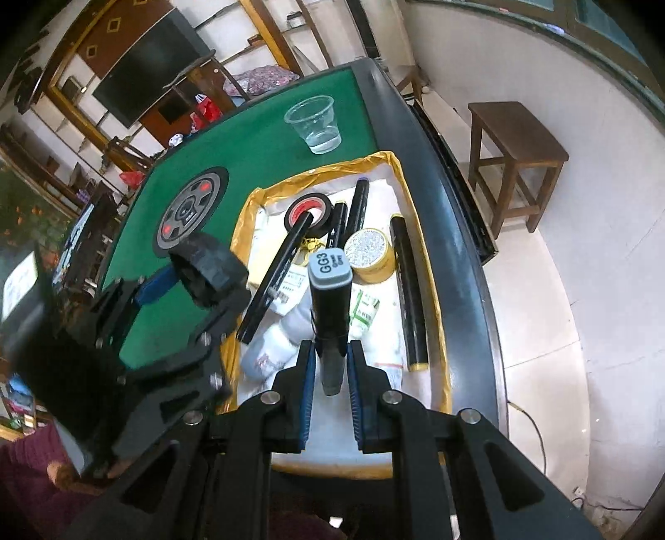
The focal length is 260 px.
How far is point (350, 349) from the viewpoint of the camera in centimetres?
11.4

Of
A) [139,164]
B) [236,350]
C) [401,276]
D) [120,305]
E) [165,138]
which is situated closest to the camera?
[120,305]

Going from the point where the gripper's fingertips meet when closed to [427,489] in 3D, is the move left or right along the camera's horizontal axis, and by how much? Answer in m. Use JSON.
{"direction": "right", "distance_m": 0.021}

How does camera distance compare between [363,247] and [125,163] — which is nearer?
[363,247]

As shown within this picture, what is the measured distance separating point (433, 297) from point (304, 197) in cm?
20.1

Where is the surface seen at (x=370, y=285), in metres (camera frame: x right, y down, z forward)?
(0.036, 0.005, 0.232)

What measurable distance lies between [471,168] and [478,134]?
21.9cm

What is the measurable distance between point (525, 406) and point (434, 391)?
886 millimetres

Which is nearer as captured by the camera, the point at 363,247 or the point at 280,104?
the point at 363,247

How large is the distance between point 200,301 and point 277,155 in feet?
1.130

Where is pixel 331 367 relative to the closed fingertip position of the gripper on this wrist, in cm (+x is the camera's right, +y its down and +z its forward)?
(-0.1, 1.0, 0.0)

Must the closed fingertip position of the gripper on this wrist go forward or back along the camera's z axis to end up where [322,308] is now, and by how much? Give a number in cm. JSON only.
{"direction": "back", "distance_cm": 3.6}

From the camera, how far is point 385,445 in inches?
2.57

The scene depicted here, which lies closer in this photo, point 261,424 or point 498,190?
point 261,424

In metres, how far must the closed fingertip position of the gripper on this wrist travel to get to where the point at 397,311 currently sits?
0.100

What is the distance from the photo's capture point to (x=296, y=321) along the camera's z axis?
201mm

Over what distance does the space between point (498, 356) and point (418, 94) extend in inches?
64.51

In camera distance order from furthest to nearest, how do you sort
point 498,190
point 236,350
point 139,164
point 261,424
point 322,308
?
point 139,164, point 498,190, point 236,350, point 322,308, point 261,424

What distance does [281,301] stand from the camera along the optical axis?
234 millimetres

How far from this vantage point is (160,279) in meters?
0.165

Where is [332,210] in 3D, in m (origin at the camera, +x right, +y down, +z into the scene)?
(0.001, -0.077, 0.277)

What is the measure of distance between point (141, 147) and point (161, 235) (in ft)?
9.115

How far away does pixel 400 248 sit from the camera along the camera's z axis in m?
0.219

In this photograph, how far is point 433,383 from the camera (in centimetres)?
17.1

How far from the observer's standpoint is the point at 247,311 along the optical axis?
9.06 inches

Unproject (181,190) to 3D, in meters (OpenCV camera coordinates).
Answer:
(-0.363, -0.218, 0.520)

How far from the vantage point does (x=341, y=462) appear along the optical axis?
17.0 centimetres
